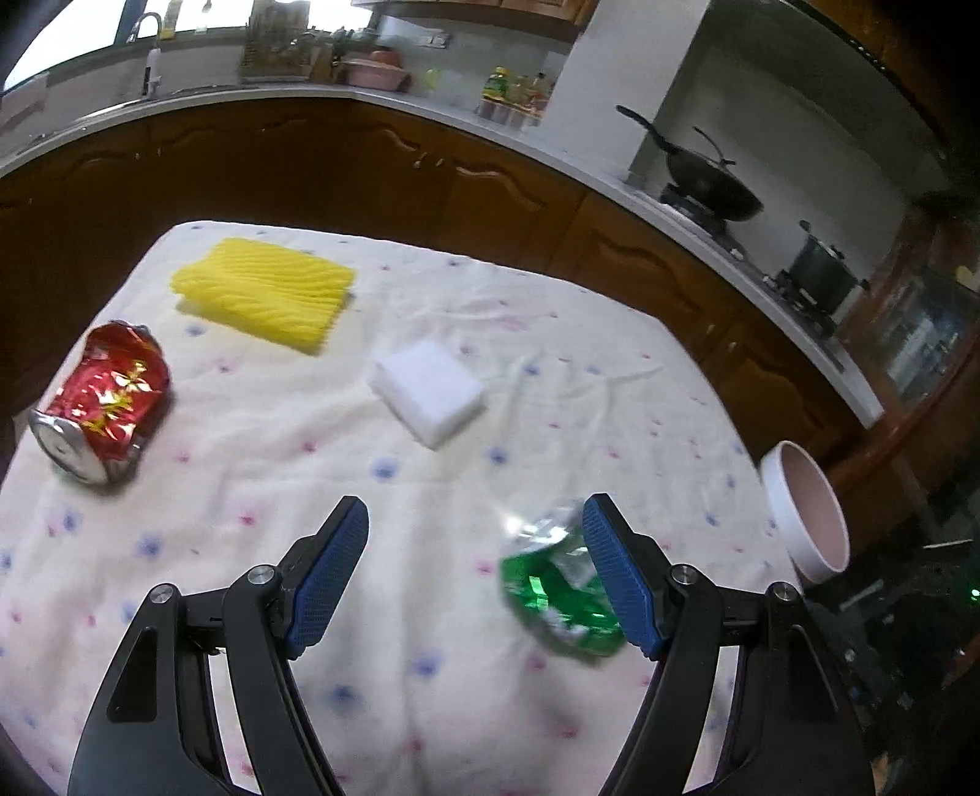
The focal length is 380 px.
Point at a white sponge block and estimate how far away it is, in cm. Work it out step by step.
Location: (427, 388)
Opposite edges: (396, 353), (461, 424)
Apparent span = sqrt((461 - 396)^2 + (424 - 353)^2) = 96 px
Real span ≈ 6.2 cm
Distance = focal length * real span / apparent span = 380 * 6.2 / 96 = 24.5 cm
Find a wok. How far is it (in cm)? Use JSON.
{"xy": [702, 178], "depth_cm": 71.1}
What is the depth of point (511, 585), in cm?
17.1
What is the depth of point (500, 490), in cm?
21.9
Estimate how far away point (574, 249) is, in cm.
82.6
